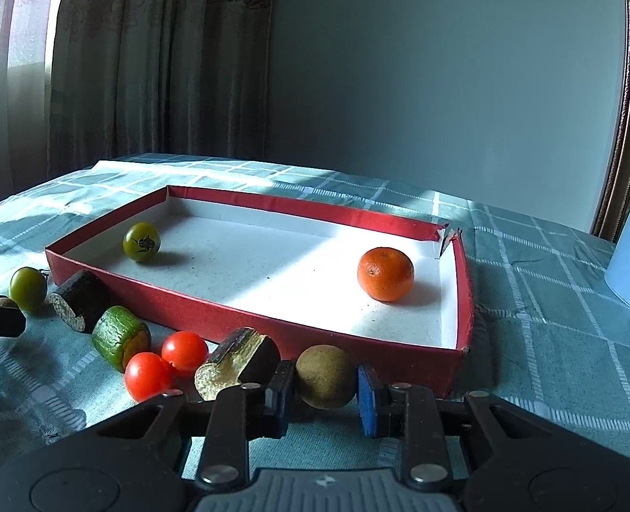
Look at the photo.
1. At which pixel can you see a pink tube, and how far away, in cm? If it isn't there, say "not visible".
not visible
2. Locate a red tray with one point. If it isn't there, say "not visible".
<252, 322>
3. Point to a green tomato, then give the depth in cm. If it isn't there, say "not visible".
<141, 241>, 27.5 centimetres
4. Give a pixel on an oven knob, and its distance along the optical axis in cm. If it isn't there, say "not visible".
not visible
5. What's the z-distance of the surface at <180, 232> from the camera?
34.9 centimetres
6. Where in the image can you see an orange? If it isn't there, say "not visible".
<385, 274>
